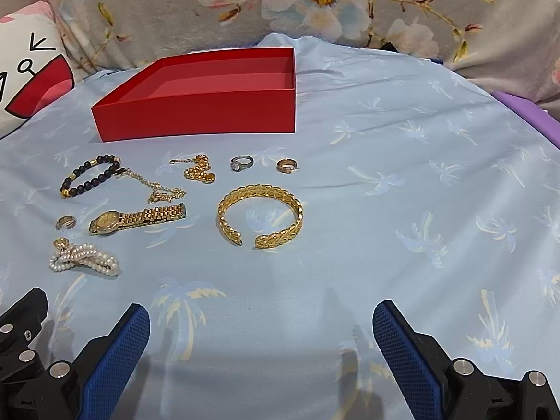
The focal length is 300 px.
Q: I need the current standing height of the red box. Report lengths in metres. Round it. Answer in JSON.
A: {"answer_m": 0.05}
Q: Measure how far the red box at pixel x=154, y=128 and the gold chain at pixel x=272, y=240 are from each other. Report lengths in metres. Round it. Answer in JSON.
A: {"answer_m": 0.21}
